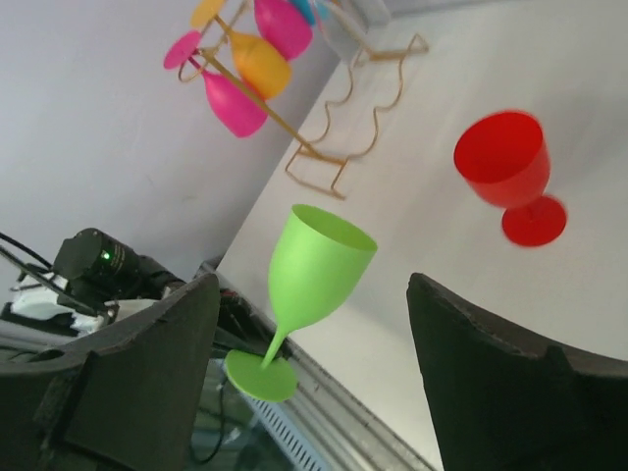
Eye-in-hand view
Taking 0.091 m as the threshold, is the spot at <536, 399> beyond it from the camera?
No.

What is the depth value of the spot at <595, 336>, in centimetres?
About 40 cm.

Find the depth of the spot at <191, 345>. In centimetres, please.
About 11 cm.

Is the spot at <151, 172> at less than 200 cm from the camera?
Yes.

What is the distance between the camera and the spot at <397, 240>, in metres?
About 0.61 m.

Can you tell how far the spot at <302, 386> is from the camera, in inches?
About 24 in.

